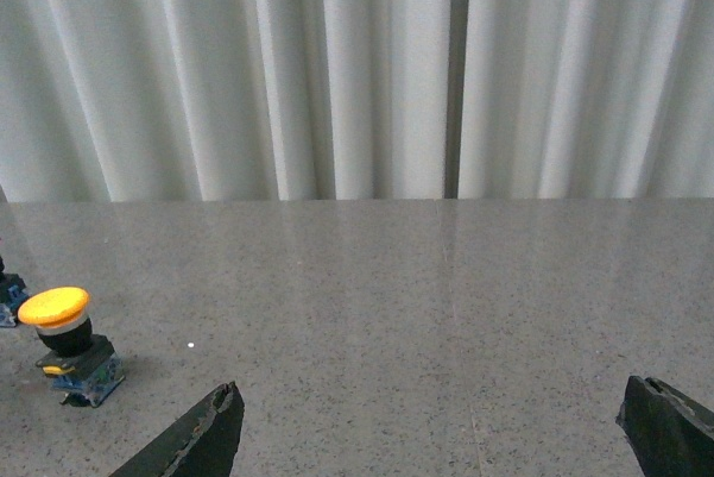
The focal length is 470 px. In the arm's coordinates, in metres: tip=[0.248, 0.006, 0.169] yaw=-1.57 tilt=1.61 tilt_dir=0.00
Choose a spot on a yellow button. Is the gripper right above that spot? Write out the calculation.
Yellow button: pixel (67, 344)
Spot straight below the gripper: below the picture
Offset right in the picture ≈ -0.207 m
Offset up in the picture ≈ 0.165 m
Picture right, in the arm's axes = (cos(yaw), sin(yaw)) = (cos(-1.57), sin(-1.57)) = (0.001, -1.000)
Picture up, in the arm's axes = (-sin(yaw), cos(yaw)) = (1.000, 0.001)
Move = offset right * picture right + offset up * picture up = -0.207 * (0.001, -1.000) + 0.165 * (1.000, 0.001) = (0.165, 0.207) m
Target = tip + move = (0.248, 0.006) + (0.165, 0.207) = (0.413, 0.213) m
Distance to move = sqrt(0.165^2 + 0.207^2) = 0.265 m
Lined up (within 0.02 m)? 0.265 >= 0.02, so no
